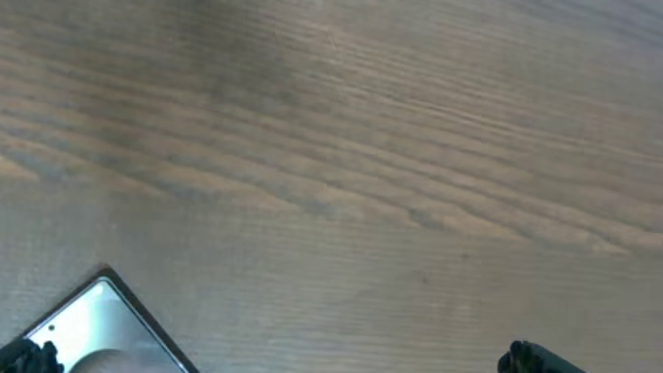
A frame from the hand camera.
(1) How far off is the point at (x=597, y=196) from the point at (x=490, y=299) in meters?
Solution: 0.139
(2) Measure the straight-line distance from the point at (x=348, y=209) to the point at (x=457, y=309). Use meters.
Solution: 0.108
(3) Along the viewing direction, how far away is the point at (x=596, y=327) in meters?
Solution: 0.428
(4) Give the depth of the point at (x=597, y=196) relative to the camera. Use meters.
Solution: 0.450
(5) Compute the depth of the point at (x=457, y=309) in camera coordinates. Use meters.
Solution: 0.381
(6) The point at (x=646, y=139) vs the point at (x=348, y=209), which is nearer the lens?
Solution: point at (x=348, y=209)
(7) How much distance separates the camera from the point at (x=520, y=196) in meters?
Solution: 0.418
